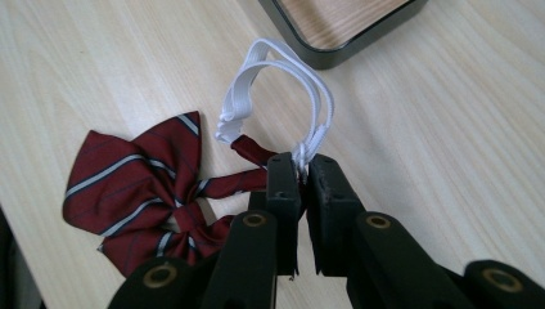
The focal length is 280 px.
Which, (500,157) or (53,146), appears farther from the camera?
(53,146)

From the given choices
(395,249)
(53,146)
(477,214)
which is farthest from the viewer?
(53,146)

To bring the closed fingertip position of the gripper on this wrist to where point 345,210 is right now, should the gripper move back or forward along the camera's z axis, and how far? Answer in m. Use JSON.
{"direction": "back", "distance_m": 0.039}

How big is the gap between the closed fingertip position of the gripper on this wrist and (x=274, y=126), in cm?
7.8

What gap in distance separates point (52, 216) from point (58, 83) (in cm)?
9.5

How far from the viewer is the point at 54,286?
0.188 metres

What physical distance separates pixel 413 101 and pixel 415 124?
0.60 inches

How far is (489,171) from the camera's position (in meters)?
0.174

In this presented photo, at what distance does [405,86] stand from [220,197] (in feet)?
0.461

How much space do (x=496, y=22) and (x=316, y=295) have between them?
21.0 cm

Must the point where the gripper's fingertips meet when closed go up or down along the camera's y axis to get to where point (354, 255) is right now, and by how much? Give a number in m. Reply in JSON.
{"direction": "down", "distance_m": 0.019}

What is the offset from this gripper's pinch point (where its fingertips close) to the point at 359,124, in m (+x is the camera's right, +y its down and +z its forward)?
(0.048, -0.026, 0.070)

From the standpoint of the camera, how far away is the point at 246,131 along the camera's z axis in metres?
0.187

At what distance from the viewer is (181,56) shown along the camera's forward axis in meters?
0.194

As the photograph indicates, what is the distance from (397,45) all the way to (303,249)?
0.146 meters

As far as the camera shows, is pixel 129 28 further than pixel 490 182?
Yes

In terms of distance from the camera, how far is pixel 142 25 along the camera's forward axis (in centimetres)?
19.8

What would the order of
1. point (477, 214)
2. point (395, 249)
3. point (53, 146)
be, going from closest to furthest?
1. point (395, 249)
2. point (477, 214)
3. point (53, 146)

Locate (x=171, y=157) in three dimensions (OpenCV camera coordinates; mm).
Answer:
(-65, 2, 182)

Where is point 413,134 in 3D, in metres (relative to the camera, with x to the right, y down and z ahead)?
(0.091, -0.013, 0.179)

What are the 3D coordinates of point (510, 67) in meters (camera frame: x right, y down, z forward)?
(0.153, -0.055, 0.177)

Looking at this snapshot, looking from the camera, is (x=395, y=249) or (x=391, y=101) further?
(x=391, y=101)

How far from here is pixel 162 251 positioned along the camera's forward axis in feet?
0.560

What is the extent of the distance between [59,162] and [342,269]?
20.7cm

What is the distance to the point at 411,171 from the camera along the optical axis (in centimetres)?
17.8

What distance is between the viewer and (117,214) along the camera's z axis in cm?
17.5

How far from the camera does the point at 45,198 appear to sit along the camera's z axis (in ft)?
0.634
